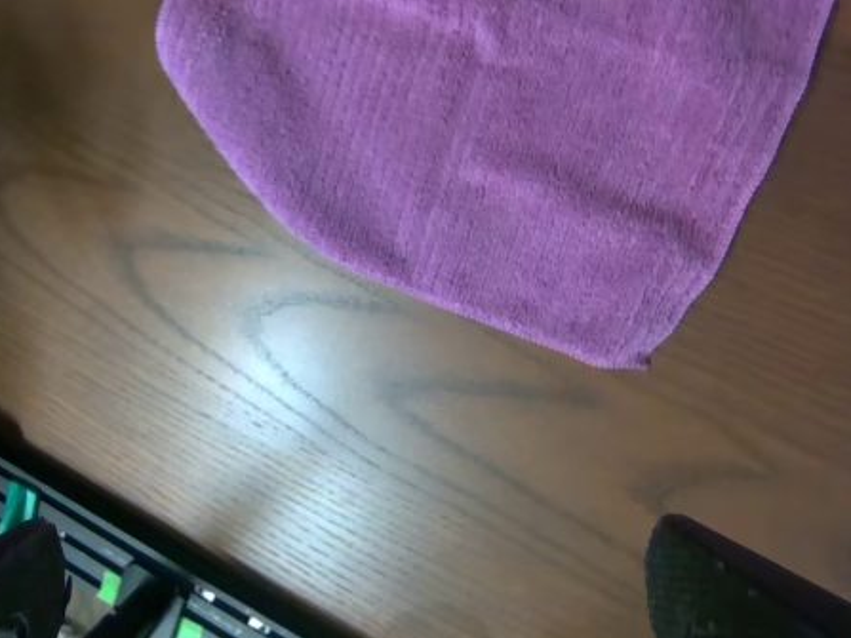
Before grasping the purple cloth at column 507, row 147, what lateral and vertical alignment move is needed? 77 millimetres to the right, then 31 millimetres up
